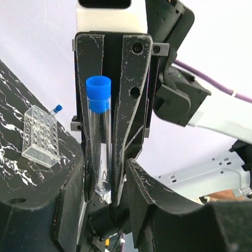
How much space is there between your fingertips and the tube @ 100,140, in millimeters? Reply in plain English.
Measured at the fingertips, my distance to the tube @ 100,140 is 24 mm.
